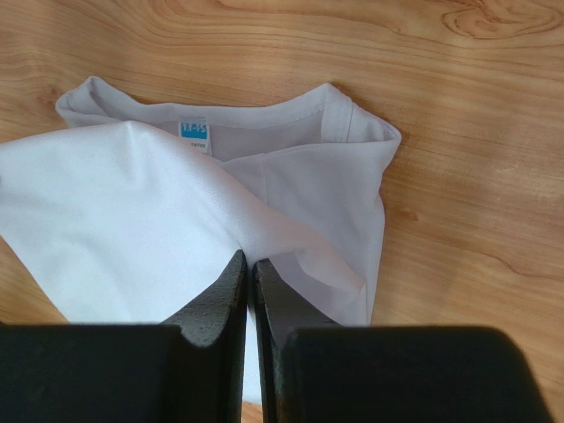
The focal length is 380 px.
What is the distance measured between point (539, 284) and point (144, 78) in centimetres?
26.1

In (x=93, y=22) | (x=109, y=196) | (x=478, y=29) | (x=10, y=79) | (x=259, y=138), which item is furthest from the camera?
(x=10, y=79)

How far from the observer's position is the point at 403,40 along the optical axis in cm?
19.0

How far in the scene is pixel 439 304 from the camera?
0.22 meters

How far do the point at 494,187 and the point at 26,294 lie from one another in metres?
0.43

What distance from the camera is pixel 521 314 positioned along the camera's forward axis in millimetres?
207

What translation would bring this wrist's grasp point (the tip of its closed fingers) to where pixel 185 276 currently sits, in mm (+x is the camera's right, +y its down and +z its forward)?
(-44, 21, 68)

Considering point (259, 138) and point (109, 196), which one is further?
point (259, 138)

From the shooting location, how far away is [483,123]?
0.619ft

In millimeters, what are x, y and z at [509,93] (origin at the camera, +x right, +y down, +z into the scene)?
(104, -54, 181)

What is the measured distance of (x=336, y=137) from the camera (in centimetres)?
21.1

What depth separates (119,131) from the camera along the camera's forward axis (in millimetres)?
191

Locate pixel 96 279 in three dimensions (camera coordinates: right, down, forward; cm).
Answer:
(-12.5, 4.6, 24.6)

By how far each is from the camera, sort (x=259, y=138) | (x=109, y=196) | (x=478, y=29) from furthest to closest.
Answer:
(x=259, y=138) > (x=109, y=196) > (x=478, y=29)

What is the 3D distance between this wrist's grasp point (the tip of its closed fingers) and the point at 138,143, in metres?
0.09

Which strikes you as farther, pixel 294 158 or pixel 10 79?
pixel 10 79

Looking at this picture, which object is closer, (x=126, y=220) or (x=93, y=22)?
(x=126, y=220)

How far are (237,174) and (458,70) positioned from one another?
130 millimetres

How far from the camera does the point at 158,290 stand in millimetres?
231

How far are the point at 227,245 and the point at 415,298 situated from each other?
0.386ft

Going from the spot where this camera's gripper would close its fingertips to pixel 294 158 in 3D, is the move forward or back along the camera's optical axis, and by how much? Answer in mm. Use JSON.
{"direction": "forward", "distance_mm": 71}

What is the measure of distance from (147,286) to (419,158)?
0.18 meters

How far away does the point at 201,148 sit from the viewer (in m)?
0.25

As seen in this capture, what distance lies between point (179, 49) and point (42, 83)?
136mm

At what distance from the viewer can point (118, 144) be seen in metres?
0.19

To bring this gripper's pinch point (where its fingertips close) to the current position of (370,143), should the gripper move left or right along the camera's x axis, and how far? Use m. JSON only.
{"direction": "right", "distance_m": 0.058}

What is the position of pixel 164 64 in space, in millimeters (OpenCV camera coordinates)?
(-77, -96, 241)
